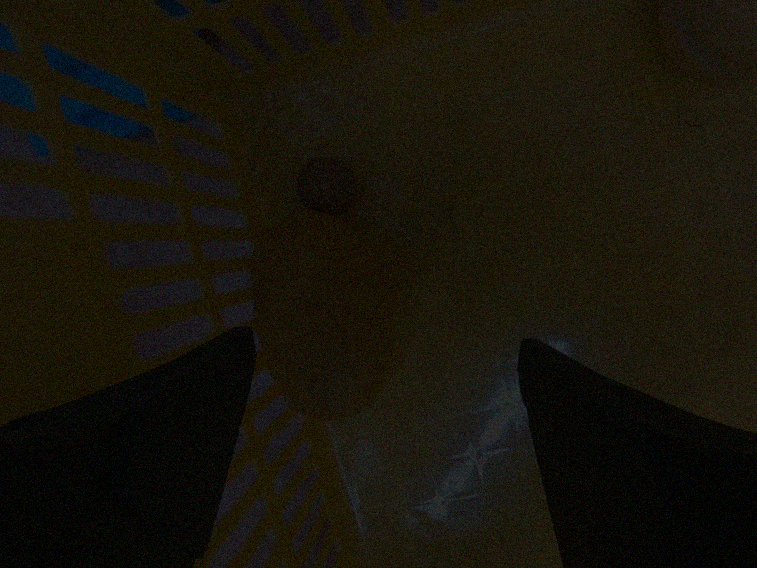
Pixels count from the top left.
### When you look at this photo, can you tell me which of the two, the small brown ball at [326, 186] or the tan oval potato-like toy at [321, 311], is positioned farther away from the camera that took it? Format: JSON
{"value": "small brown ball"}

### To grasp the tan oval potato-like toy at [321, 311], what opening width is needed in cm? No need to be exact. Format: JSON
{"value_cm": 6}

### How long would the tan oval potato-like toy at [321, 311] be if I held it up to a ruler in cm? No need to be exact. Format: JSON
{"value_cm": 9}

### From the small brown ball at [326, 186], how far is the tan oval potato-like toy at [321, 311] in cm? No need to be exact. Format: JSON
{"value_cm": 6}

